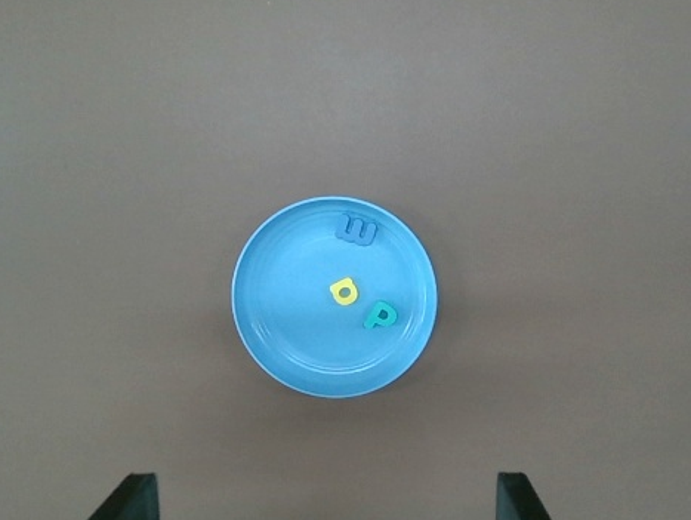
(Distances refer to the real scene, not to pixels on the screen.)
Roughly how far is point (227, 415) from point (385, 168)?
0.992 ft

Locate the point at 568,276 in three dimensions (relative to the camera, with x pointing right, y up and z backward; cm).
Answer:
(22.4, -1.6, -56.6)

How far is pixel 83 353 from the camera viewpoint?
0.597 m

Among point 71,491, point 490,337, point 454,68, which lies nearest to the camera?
point 454,68

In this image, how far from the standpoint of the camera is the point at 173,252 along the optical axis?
578 millimetres

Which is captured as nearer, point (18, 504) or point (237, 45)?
point (237, 45)

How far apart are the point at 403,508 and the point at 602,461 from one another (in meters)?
0.218

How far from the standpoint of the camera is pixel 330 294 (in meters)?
0.573

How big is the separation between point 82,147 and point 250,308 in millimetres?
227

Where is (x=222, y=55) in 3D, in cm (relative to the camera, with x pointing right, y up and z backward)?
(-11.6, 19.3, -54.9)

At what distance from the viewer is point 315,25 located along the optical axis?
0.542 m

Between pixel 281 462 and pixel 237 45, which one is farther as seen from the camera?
pixel 281 462

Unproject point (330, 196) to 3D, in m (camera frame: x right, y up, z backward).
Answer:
(-0.014, 0.062, -0.564)

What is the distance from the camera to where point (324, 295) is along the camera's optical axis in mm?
573

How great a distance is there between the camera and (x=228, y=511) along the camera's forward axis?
61.6 centimetres

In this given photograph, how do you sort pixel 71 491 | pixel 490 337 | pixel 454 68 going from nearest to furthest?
pixel 454 68
pixel 490 337
pixel 71 491

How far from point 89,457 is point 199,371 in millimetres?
156

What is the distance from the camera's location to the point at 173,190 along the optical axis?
569mm

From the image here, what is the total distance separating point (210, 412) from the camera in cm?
60.1

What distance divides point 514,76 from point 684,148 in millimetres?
181

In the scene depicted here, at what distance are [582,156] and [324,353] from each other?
319 mm

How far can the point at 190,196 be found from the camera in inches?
22.41

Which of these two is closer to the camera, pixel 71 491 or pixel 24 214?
pixel 24 214
